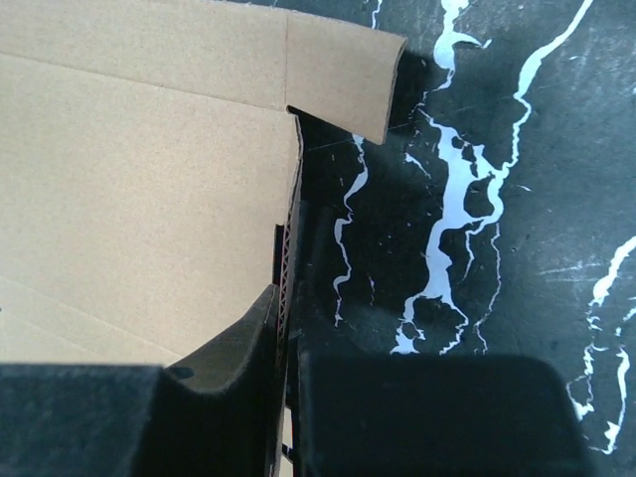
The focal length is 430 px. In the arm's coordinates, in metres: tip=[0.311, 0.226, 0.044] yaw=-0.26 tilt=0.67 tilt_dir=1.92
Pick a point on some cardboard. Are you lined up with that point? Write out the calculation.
Cardboard: pixel (109, 101)
Spot straight below the gripper: (318, 263)
Gap right in the picture ≈ -0.093 m
Gap up in the picture ≈ 0.062 m
Picture right, in the arm's axes = (cos(yaw), sin(yaw)) = (cos(-0.26), sin(-0.26)) = (0.966, -0.257)
Picture up, in the arm's axes = (-sin(yaw), cos(yaw)) = (0.257, 0.966)
Move = gap right × picture right + gap up × picture up = -0.093 × (0.966, -0.257) + 0.062 × (0.257, 0.966) = (-0.074, 0.084) m
Goal = tip + move = (0.311, 0.226) + (-0.074, 0.084) = (0.237, 0.310) m
Length of the move = √((-0.074)² + 0.084²) = 0.112 m
Lined up (within 0.02 m)? 0.112 ≥ 0.02, so no
